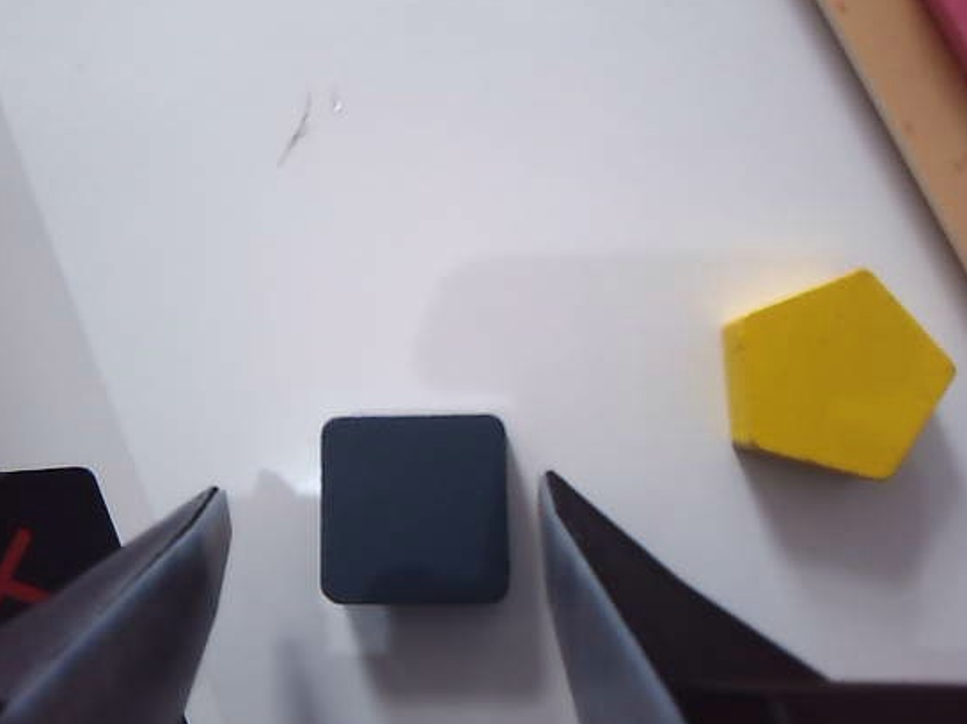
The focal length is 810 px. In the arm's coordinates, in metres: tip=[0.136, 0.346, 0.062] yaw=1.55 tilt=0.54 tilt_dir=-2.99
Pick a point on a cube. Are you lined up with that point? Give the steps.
Cube: at (414, 508)
Where the gripper would land: (381, 502)
Gap right in the picture ~ 0.005 m
Gap up in the picture ~ 0.000 m
Picture right, in the arm's axes = (cos(yaw), sin(yaw)) = (cos(1.55), sin(1.55)) = (0.021, 1.000)
Picture up, in the arm's axes = (-sin(yaw), cos(yaw)) = (-1.000, 0.021)
Move = gap right * picture right + gap up * picture up = 0.005 * (0.021, 1.000) + 0.000 * (-1.000, 0.021) = (0.000, 0.005) m
Target = tip + move = (0.136, 0.346) + (0.000, 0.005) = (0.136, 0.351) m
Distance to move = sqrt(0.000**2 + 0.005**2) = 0.005 m
Lined up (within 0.02 m)? 0.005 < 0.02, so yes
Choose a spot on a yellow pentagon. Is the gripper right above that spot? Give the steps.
Yellow pentagon: at (836, 375)
Where the gripper would land: (381, 502)
Gap right in the picture ~ 0.073 m
Gap up in the picture ~ 0.028 m
Picture right, in the arm's axes = (cos(yaw), sin(yaw)) = (cos(1.55), sin(1.55)) = (0.021, 1.000)
Picture up, in the arm's axes = (-sin(yaw), cos(yaw)) = (-1.000, 0.021)
Move = gap right * picture right + gap up * picture up = 0.073 * (0.021, 1.000) + 0.028 * (-1.000, 0.021) = (-0.026, 0.074) m
Target = tip + move = (0.136, 0.346) + (-0.026, 0.074) = (0.110, 0.420) m
Distance to move = sqrt((-0.026)**2 + 0.074**2) = 0.078 m
Lined up (within 0.02 m)? 0.078 >= 0.02, so no
